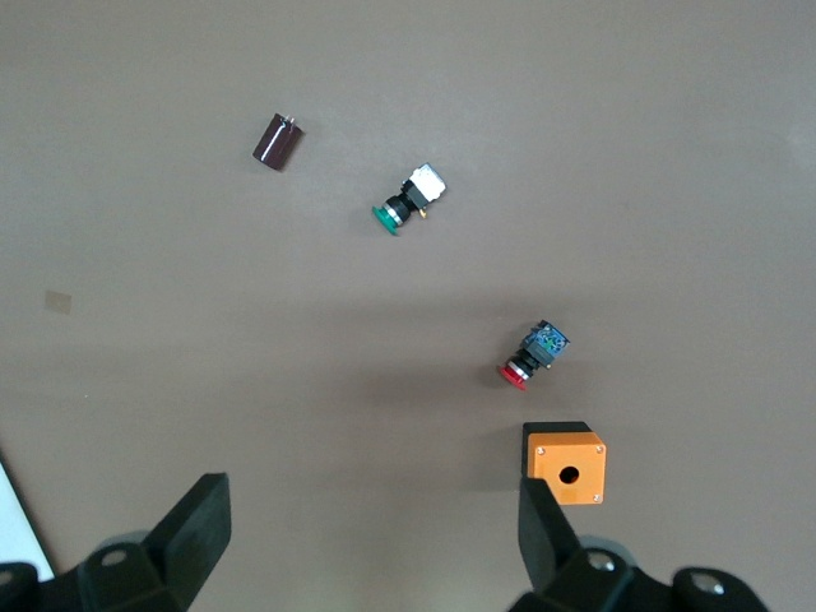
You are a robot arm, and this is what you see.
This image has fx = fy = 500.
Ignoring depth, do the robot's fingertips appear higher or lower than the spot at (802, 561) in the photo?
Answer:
In the photo, the robot's fingertips appear higher than the spot at (802, 561).
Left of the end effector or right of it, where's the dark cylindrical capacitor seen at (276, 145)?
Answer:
From what I can see, left.
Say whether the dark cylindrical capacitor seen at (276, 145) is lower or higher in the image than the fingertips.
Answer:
In the image, the dark cylindrical capacitor seen at (276, 145) appears higher than the fingertips.
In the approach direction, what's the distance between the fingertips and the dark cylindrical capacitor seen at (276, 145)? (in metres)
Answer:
Roughly 0.374 metres.
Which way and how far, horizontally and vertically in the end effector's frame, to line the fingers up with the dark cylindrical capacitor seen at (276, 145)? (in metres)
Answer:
Shift 0.126 metres left and 0.187 metres up.
